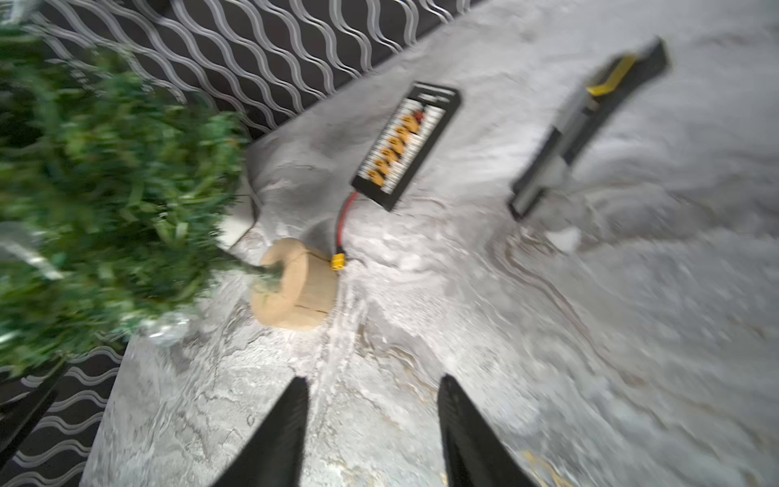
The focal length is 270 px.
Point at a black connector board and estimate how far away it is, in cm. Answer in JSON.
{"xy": [412, 130], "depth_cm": 31.1}
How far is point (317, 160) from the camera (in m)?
0.426
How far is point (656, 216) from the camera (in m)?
0.184
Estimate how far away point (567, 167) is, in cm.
21.5
